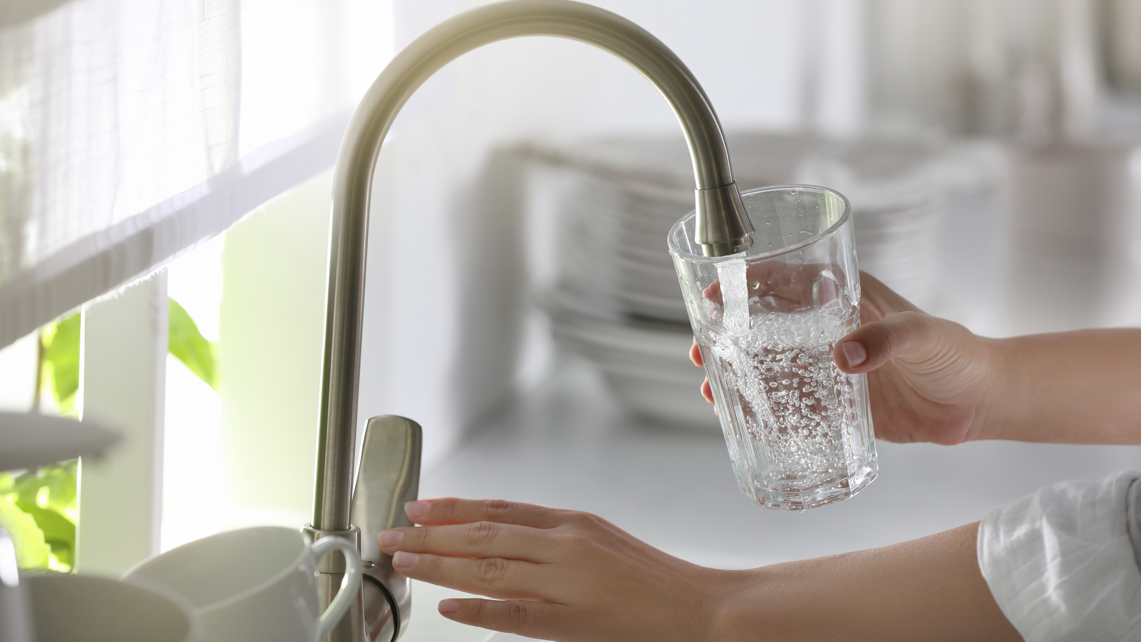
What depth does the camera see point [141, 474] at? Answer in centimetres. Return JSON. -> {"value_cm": 77.1}
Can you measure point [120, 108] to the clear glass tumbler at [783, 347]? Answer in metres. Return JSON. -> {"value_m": 0.295}
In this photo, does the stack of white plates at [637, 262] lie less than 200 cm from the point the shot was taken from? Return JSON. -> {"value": true}
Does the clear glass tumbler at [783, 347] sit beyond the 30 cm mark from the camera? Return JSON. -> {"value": true}
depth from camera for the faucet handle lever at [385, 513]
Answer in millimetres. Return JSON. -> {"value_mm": 748}
